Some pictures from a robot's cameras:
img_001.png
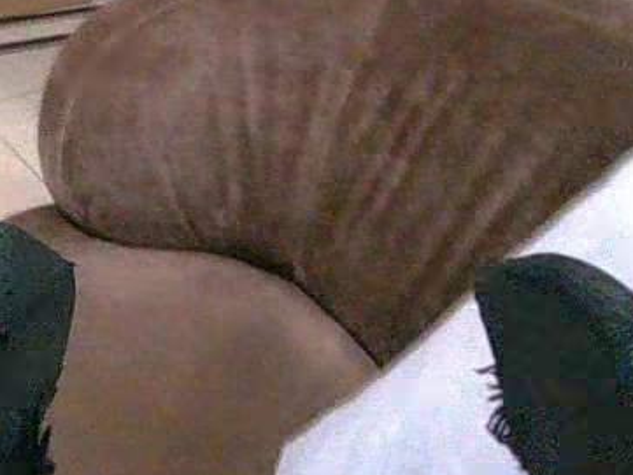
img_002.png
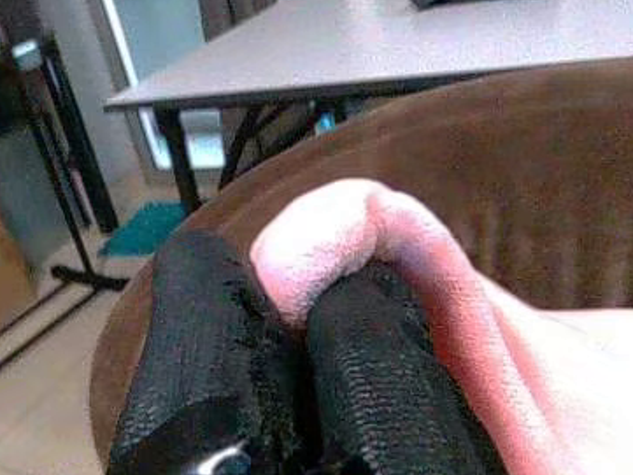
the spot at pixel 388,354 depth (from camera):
70 millimetres.
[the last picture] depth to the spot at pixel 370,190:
90 millimetres.
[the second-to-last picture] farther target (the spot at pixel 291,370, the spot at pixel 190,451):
The spot at pixel 291,370.
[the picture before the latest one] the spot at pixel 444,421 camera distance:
397 millimetres.
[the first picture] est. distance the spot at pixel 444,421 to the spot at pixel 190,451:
257 millimetres.
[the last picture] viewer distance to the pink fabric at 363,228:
85 millimetres.
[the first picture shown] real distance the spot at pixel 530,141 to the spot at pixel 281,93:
238 millimetres.
